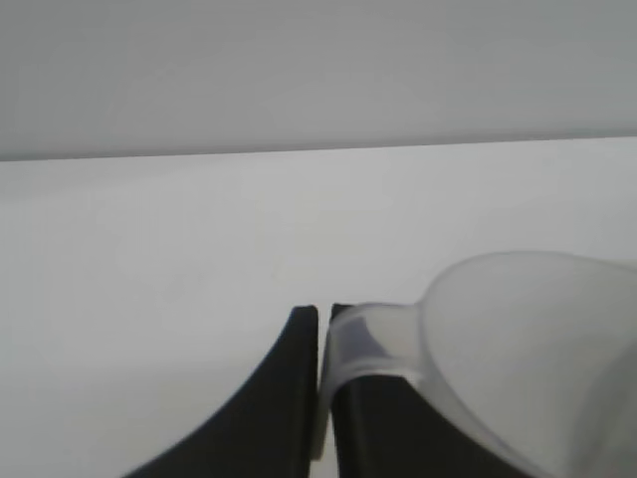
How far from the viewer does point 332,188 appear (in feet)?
1.15

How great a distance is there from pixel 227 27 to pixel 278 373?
34.3 cm

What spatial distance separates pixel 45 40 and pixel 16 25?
0.067 feet

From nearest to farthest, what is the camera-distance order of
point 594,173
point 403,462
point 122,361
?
point 403,462 → point 122,361 → point 594,173

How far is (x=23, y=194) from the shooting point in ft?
1.12

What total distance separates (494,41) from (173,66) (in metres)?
0.24

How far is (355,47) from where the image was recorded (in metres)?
0.39

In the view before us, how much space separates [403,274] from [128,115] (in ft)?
0.88

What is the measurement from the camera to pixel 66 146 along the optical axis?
0.43 m

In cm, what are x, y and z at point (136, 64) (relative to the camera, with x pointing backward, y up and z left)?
(-39.5, 12.3, 14.4)

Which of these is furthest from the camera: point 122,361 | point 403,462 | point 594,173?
point 594,173

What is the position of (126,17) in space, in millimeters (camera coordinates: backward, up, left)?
(-372, 150, 142)

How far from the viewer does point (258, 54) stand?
1.287 ft

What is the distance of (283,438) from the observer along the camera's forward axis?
0.227ft

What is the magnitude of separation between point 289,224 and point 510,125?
0.23m

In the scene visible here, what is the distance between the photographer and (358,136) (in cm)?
43.7

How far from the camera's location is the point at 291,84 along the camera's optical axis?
1.334 ft

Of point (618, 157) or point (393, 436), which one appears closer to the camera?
point (393, 436)

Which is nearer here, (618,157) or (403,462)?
(403,462)

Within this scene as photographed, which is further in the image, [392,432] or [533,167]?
[533,167]

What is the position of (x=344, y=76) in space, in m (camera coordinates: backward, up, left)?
(-0.404, 0.117, -0.016)

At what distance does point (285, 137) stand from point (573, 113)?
0.24 m

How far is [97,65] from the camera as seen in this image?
1.300 ft
